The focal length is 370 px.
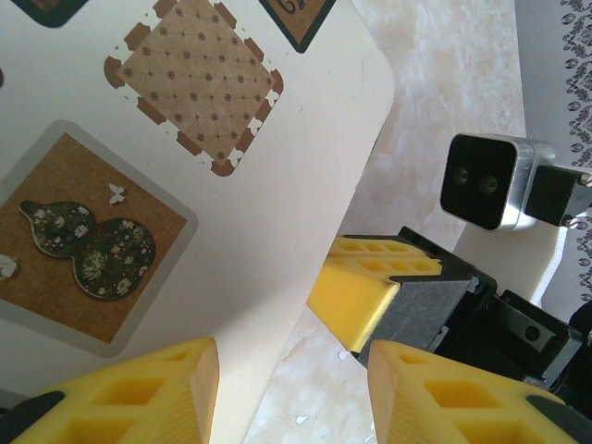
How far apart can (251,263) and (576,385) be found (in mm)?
182

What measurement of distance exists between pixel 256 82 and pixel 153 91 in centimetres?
3.1

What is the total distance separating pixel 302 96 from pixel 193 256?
2.42 inches

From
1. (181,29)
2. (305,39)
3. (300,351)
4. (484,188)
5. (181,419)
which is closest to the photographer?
(181,419)

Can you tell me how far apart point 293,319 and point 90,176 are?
0.07 meters

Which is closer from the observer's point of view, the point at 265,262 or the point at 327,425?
the point at 265,262

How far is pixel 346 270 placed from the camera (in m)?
0.14

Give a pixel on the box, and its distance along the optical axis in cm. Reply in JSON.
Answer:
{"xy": [230, 184], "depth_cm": 9.9}

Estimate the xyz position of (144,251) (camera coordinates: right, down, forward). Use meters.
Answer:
(-0.034, 0.006, 0.084)

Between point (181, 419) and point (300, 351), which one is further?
point (300, 351)

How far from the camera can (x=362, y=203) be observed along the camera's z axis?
0.27 meters

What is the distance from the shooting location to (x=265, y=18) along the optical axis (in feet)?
0.35

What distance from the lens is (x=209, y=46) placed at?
0.10m

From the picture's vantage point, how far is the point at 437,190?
34.8 centimetres

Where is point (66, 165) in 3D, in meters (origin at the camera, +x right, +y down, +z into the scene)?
(-0.046, -0.012, 0.074)

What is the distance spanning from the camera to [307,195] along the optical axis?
11.8cm

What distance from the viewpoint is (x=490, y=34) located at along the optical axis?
17.01 inches

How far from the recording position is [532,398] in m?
0.06
